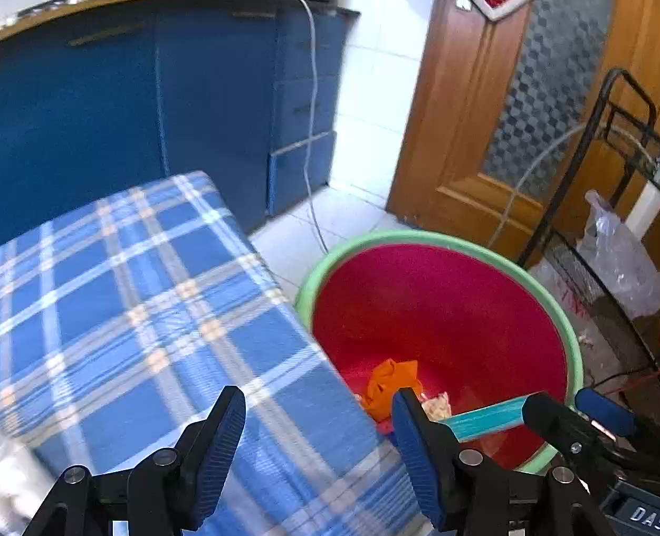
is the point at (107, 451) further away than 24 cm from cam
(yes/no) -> no
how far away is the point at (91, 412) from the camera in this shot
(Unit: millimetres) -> 129 mm
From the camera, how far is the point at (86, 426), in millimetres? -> 124 mm
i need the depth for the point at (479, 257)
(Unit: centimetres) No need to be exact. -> 31 cm
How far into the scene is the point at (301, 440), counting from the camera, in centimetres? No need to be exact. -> 14 cm
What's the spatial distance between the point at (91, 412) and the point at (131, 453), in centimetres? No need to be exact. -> 4 cm
